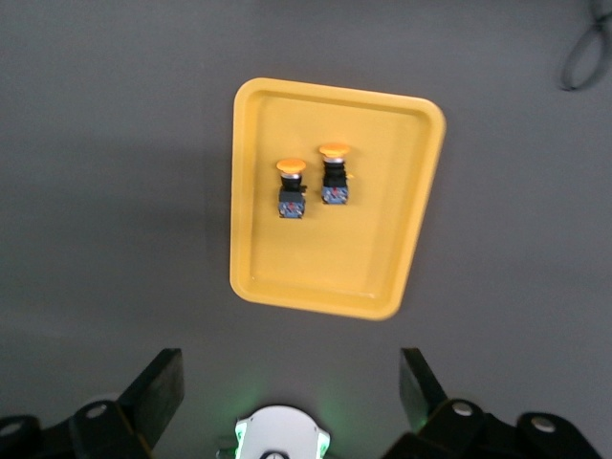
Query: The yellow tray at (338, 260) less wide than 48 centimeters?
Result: yes
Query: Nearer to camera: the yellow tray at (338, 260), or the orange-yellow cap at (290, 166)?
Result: orange-yellow cap
